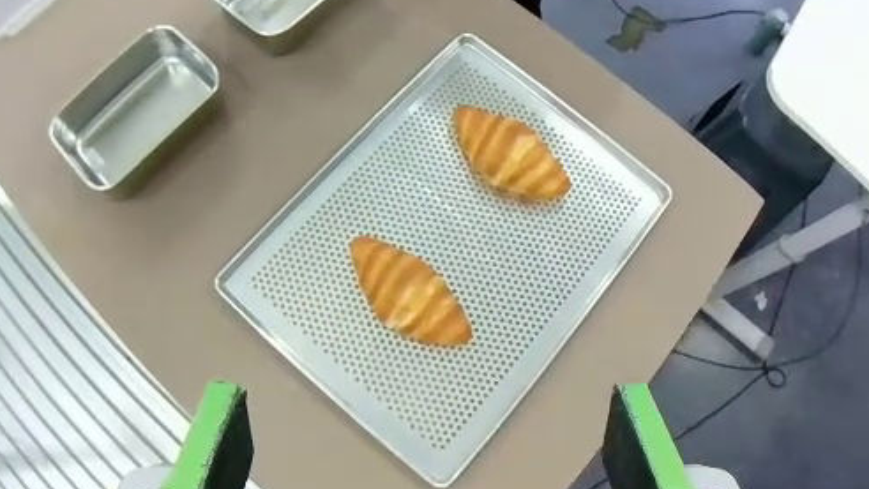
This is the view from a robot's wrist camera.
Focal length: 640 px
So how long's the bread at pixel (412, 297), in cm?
about 12cm
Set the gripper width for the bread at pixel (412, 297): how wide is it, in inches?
about 3in
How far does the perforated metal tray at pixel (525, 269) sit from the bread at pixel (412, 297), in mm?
about 132mm
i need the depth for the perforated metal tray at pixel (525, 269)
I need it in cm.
about 65cm
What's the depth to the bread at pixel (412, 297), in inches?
about 23in
